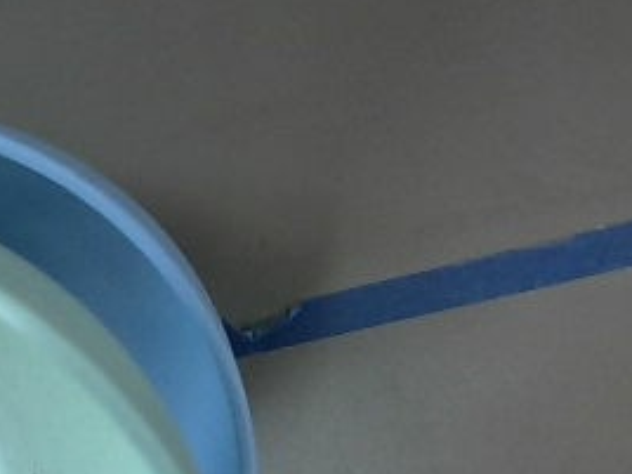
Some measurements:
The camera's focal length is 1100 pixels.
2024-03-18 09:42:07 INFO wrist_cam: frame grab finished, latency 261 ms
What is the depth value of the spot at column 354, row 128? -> approx. 9.2 in
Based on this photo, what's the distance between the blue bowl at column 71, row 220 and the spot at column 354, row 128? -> approx. 2.5 in
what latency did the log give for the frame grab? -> the log gave a latency of 261 ms.
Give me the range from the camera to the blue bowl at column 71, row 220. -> approx. 8.6 in
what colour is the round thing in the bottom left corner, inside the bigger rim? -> pale green
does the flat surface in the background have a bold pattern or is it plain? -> it looks plain, with no bold pattern on it.
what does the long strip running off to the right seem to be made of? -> it looks like a piece of masking or painter's tape.
